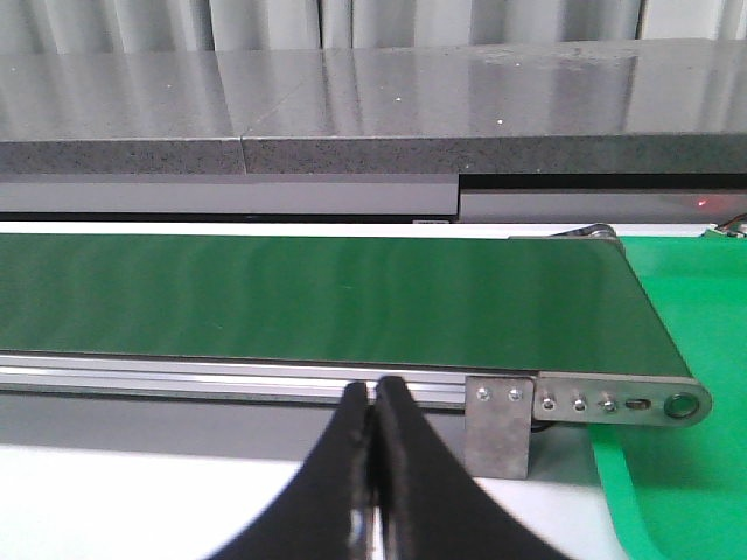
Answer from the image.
| the green tray @ <689, 338> left/right of gripper | right |
| the green tray @ <689, 338> along-axis offset from the gripper tips | 27.9 cm |
